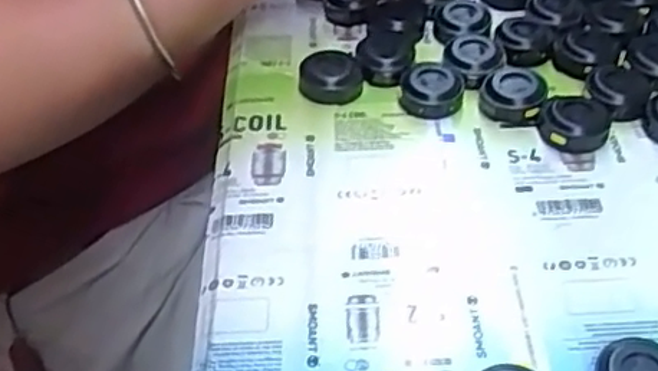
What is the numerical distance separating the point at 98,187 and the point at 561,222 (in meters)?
0.307

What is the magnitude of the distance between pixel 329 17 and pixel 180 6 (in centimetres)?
8.3

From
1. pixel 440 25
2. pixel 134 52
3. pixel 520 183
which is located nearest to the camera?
pixel 520 183

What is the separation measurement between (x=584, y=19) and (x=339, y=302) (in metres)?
0.208

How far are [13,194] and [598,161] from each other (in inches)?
13.38

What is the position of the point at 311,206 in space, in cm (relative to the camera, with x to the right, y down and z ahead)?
(-0.8, 0.9, 35.1)

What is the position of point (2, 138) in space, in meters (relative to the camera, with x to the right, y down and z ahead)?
(-0.153, -0.022, 0.395)

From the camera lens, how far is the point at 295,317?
310 millimetres

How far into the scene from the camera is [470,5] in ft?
1.425

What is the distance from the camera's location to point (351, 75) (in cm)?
40.4

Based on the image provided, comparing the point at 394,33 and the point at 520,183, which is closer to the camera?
the point at 520,183

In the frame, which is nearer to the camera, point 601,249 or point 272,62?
point 601,249

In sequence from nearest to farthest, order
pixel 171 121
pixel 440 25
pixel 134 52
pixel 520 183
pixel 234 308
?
pixel 234 308, pixel 520 183, pixel 134 52, pixel 440 25, pixel 171 121

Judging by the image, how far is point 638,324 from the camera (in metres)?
0.296

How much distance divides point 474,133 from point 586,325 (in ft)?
0.370

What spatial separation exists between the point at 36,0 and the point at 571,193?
0.257 m

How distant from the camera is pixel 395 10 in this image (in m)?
0.429

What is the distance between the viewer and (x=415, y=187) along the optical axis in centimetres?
35.5

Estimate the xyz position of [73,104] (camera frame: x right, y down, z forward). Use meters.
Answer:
(-0.121, -0.039, 0.398)

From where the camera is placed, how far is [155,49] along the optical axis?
396 mm

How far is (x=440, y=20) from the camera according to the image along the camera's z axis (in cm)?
43.1

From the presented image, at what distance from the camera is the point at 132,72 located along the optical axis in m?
0.399

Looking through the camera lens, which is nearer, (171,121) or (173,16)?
(173,16)
